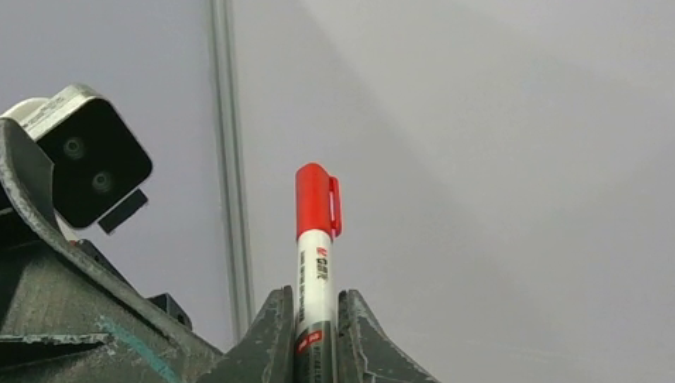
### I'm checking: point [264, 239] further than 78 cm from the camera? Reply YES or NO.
YES

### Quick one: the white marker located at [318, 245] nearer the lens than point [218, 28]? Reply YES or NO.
YES

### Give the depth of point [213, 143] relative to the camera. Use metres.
Point [213, 143] has a depth from the camera of 0.965 m.

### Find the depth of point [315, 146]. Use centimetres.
Along the camera's viewing axis, point [315, 146] is 90.3 cm out.

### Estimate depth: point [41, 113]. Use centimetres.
Measured from the camera, point [41, 113] is 23.5 cm away.

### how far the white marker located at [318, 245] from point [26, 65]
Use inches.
The direct distance between the white marker located at [318, 245] and point [26, 65] works out to 27.6 in.

